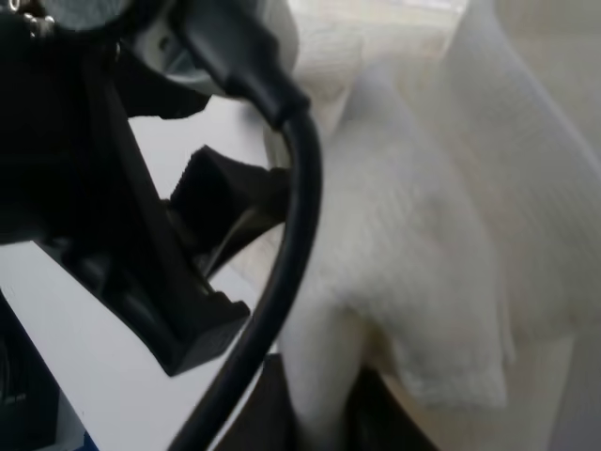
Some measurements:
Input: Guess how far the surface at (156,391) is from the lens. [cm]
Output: Around 32.7 centimetres.
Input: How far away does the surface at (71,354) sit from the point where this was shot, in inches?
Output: Around 16.3 inches.
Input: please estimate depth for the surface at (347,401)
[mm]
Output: Around 95 millimetres.
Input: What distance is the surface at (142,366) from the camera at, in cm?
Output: Around 33.7 centimetres.
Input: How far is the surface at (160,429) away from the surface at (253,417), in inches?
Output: Around 10.4 inches.
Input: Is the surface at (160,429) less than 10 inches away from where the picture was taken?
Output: No.
